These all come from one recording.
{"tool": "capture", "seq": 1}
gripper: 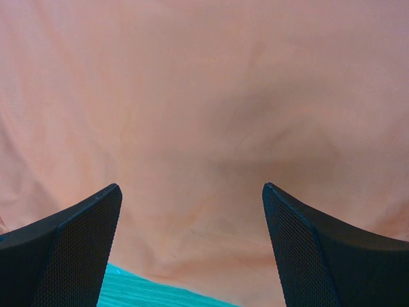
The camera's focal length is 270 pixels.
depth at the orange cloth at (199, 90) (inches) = 8.3
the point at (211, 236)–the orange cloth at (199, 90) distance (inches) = 4.8
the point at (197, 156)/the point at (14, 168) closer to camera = point at (197, 156)
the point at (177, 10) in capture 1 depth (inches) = 8.1
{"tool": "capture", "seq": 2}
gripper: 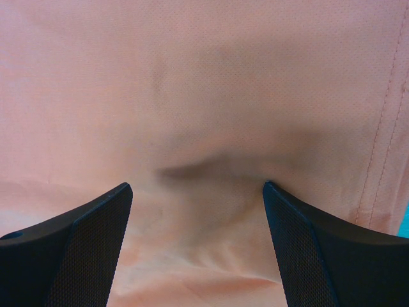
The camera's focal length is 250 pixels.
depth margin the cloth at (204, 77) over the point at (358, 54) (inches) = 1.0
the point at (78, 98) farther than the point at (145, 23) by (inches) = 1.2
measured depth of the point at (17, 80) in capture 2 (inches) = 7.2
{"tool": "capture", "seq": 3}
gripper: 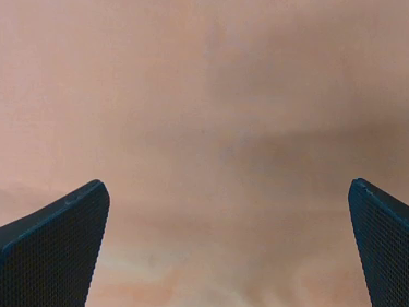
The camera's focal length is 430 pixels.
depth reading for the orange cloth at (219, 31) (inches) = 7.8
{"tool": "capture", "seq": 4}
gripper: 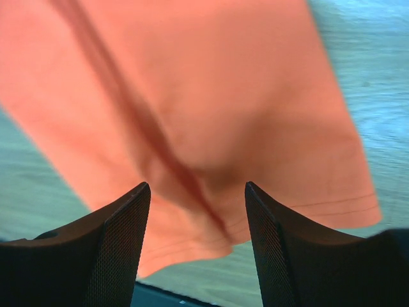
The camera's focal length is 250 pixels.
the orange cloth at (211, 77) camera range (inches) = 5.8
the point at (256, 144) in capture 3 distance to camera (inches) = 8.1
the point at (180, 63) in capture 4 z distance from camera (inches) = 5.9
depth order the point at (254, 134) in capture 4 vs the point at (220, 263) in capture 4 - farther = point at (220, 263) in capture 4
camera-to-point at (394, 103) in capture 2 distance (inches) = 4.6
